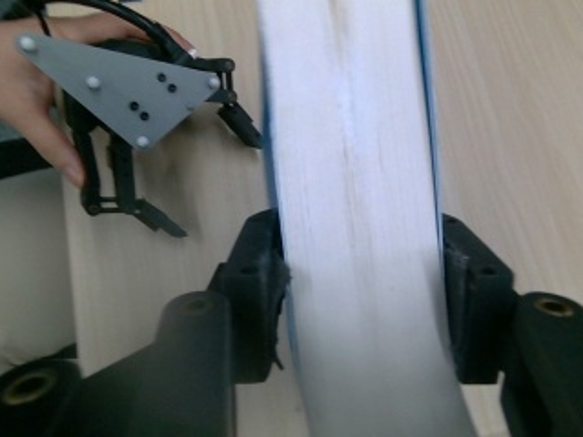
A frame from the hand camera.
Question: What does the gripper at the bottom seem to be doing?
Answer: Gripping a thick book

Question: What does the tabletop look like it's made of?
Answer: Light wood or wood-look laminate

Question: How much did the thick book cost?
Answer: The photo doesn't show what the book cost, so I can't tell.

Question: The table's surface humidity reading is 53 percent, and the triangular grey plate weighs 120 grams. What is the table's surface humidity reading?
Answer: The table's surface humidity reading is 53 percent.

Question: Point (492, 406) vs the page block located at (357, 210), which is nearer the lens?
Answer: The page block located at (357, 210)

